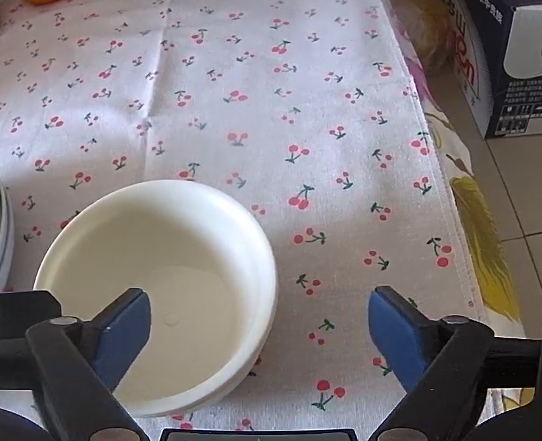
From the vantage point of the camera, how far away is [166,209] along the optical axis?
19.7cm

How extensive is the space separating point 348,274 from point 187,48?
0.250 m

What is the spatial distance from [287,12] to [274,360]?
310 mm

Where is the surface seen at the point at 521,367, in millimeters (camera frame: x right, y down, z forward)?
(47, 29, 82)

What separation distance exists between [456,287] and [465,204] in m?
0.058

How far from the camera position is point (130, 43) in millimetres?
416

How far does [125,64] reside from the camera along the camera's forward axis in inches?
15.74

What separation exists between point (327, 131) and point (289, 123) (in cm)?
2.8

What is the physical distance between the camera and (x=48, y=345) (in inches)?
3.23

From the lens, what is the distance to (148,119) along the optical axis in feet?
1.155

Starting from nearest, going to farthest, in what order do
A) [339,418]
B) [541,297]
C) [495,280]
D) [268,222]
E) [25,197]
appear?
[339,418]
[495,280]
[268,222]
[25,197]
[541,297]

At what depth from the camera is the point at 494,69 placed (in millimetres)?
604

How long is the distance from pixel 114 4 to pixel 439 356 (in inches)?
19.53

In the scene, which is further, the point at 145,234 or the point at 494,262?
the point at 494,262

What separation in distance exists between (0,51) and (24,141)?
0.538 ft

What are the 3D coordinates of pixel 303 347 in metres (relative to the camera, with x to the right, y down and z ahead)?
(0.017, 0.065, 0.245)

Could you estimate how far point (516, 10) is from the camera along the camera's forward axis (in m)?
0.509

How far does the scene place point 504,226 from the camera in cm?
62.2

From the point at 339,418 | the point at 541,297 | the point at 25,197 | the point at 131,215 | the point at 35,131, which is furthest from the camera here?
the point at 541,297

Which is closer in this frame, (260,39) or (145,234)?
(145,234)

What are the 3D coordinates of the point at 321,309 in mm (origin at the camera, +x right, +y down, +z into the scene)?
(27, 47, 256)

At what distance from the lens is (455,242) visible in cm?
26.7

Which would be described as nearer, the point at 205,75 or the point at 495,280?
the point at 495,280
